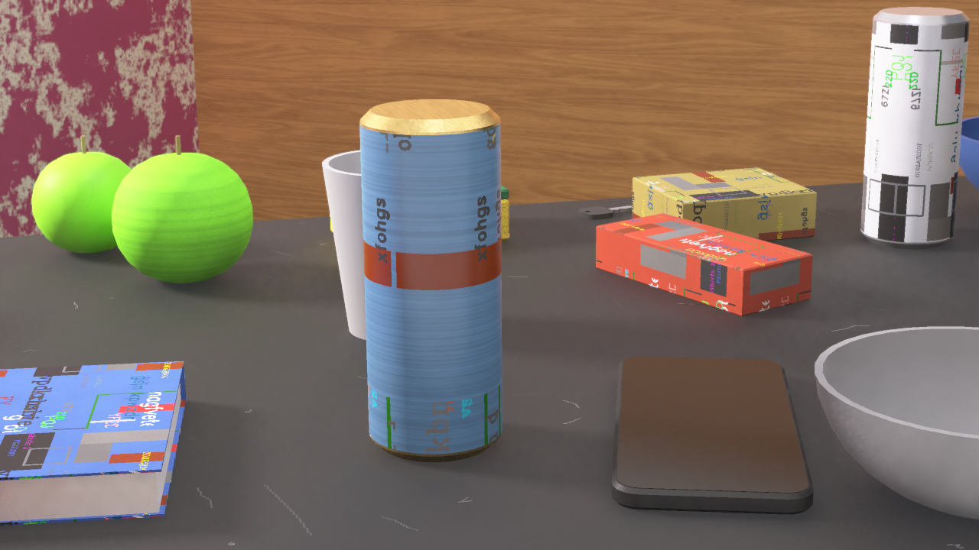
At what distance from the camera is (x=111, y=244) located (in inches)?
35.37

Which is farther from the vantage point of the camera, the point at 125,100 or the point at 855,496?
the point at 125,100

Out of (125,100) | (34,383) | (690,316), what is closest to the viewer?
(34,383)

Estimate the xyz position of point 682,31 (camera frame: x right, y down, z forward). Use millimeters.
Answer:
(511, -645, 4145)

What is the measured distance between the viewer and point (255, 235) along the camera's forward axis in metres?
0.947

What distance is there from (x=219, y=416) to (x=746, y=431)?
217mm

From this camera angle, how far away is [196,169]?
823 millimetres

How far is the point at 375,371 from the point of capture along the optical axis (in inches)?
23.75

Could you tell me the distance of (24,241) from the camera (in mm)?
939

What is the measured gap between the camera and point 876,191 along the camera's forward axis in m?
0.904

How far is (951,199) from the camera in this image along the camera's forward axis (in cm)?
90.1

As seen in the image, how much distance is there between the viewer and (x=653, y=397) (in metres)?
0.648

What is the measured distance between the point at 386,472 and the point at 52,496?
123mm

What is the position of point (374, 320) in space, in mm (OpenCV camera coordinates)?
(-44, 17, 598)

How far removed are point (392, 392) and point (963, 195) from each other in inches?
22.34

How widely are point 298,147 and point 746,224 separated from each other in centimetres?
390.0

